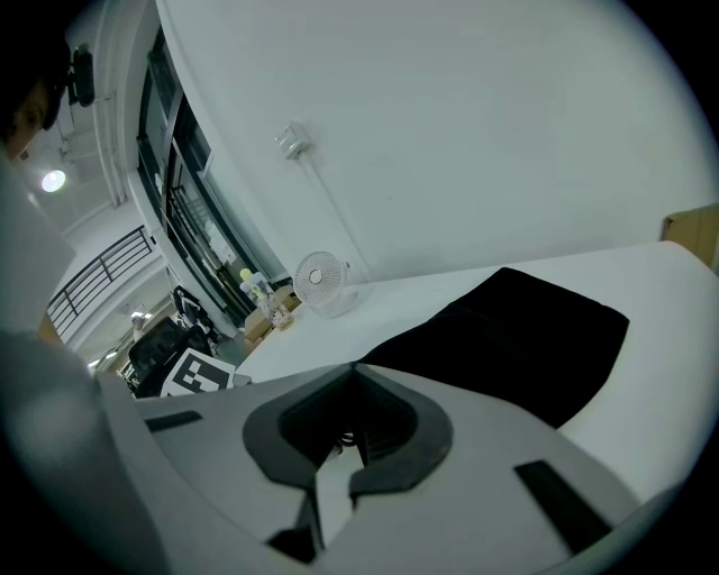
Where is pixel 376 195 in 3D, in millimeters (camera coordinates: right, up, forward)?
(55, 238, 434)

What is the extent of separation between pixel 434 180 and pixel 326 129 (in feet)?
1.06

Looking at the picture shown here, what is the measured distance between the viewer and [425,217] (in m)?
0.41

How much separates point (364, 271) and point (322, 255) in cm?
19.5

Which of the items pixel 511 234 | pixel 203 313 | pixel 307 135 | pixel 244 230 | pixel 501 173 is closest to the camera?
pixel 501 173

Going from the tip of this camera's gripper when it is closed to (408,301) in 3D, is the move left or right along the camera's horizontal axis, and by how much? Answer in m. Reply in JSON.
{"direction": "right", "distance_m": 0.122}

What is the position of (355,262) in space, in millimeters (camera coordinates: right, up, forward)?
(-4, 72, 590)

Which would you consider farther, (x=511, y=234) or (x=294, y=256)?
(x=294, y=256)

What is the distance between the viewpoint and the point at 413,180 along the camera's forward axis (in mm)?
369

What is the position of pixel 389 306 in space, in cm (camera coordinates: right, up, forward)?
(7.6, -5.5, 39.2)

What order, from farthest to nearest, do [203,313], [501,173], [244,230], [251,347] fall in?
[203,313]
[244,230]
[251,347]
[501,173]

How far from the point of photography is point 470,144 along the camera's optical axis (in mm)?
270

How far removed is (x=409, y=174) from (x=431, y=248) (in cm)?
20.4

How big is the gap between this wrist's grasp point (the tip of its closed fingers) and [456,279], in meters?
0.34

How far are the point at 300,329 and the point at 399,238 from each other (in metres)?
0.41

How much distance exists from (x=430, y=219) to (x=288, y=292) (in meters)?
0.63

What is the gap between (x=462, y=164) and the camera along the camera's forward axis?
30.1 centimetres

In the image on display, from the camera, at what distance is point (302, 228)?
60.4 cm

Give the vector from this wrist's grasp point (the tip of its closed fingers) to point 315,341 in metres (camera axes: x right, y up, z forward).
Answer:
(-0.101, -0.101, 0.314)

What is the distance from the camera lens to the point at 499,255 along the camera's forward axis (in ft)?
1.18

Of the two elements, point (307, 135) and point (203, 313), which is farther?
point (203, 313)

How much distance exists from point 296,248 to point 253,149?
43.0 centimetres

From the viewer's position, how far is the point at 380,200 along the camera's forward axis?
43.7cm

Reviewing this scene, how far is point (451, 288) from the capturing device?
0.33m

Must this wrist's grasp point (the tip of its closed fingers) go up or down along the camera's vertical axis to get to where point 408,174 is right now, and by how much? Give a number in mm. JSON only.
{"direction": "up", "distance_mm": 319}

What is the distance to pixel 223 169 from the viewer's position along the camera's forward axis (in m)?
0.56
